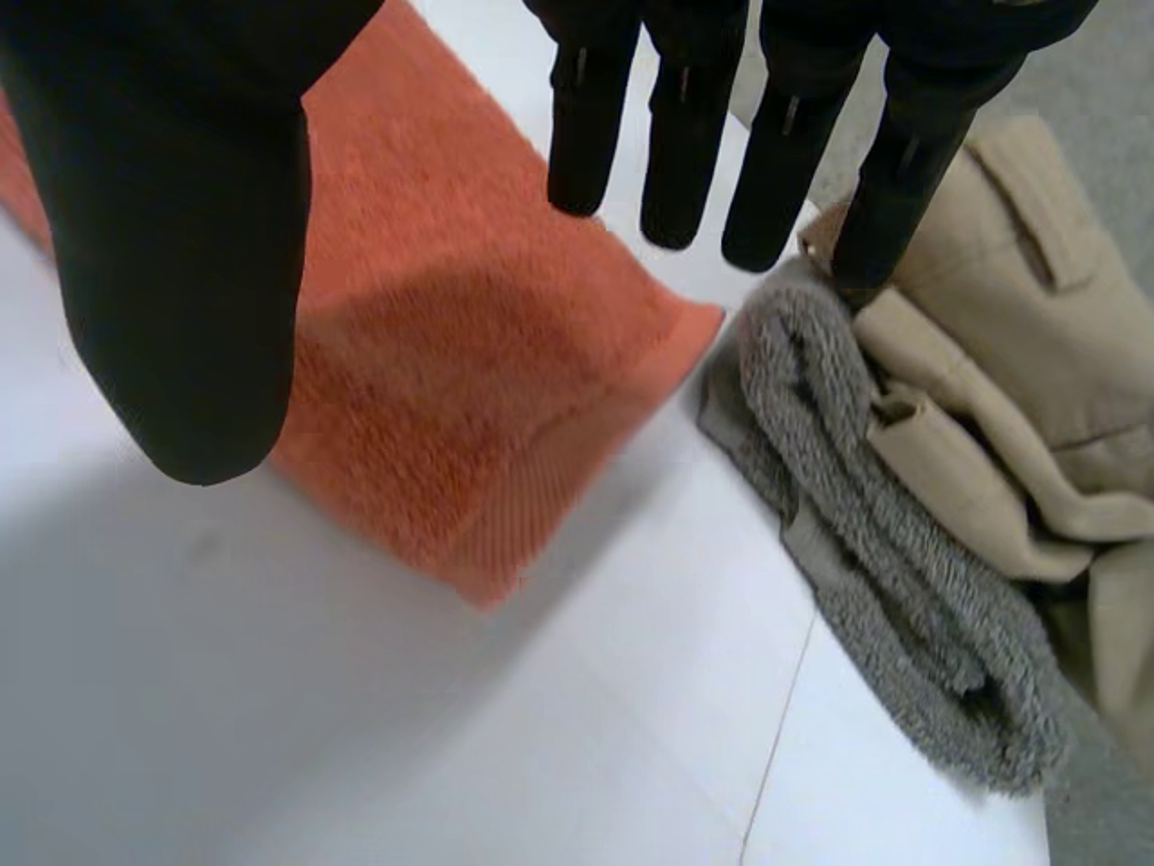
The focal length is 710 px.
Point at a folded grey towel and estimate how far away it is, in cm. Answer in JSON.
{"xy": [886, 540], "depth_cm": 23.2}
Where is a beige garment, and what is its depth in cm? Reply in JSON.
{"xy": [1010, 363], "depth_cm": 20.8}
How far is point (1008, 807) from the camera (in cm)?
25.6
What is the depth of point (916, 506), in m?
0.223
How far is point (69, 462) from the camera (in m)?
0.127
